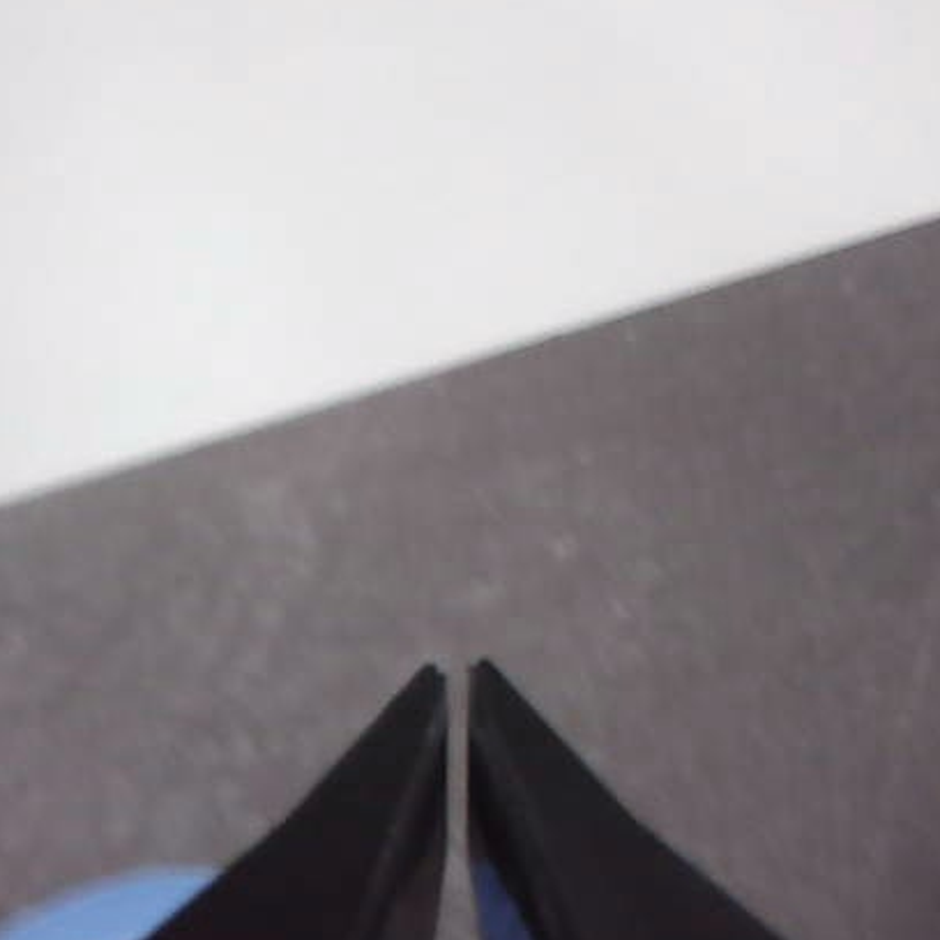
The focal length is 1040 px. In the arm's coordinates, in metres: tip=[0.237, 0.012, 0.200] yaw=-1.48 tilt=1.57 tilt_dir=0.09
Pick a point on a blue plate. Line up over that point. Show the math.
Blue plate: pixel (77, 931)
Where the gripper would land: below the image
Error right in the image: about -0.200 m
Error up in the image: about 0.173 m
Image right, in the arm's axes = (cos(yaw), sin(yaw)) = (cos(-1.48), sin(-1.48)) = (0.091, -0.996)
Image up, in the arm's axes = (-sin(yaw), cos(yaw)) = (0.996, 0.091)
Move = error right * image right + error up * image up = -0.200 * (0.091, -0.996) + 0.173 * (0.996, 0.091) = (0.154, 0.215) m
New position = tip + move = (0.237, 0.012) + (0.154, 0.215) = (0.391, 0.227) m
Length of the move = sqrt(0.154^2 + 0.215^2) = 0.264 m
Lined up before the move (within 0.02 m)? 0.264 >= 0.02, so no
